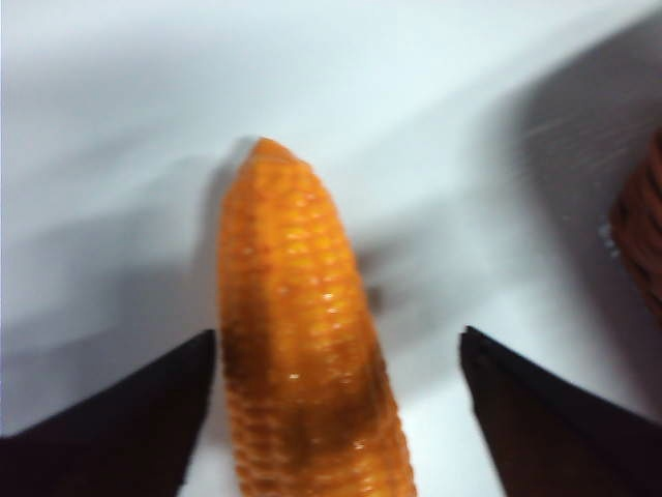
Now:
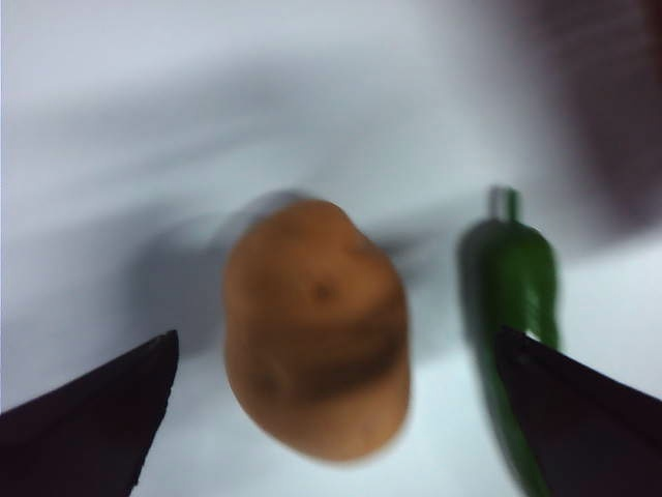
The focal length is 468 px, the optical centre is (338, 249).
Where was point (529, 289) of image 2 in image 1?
out of view
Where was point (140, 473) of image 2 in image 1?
on the gripper
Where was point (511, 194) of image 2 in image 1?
out of view
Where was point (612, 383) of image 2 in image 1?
on the gripper
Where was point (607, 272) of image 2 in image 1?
out of view
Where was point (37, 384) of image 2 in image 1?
out of view
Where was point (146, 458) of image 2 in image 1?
on the gripper
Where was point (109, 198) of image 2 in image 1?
out of view
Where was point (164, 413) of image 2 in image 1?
on the gripper
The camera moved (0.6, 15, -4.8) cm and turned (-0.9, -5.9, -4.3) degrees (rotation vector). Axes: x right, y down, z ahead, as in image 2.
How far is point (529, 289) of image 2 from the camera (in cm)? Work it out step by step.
Same point in image 1: out of view, so can't triangulate
Depth by eye ~ 19.2 cm
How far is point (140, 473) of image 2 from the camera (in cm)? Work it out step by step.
Same point in image 1: it moves with the camera, so can't triangulate
Depth by eye ~ 8.3 cm
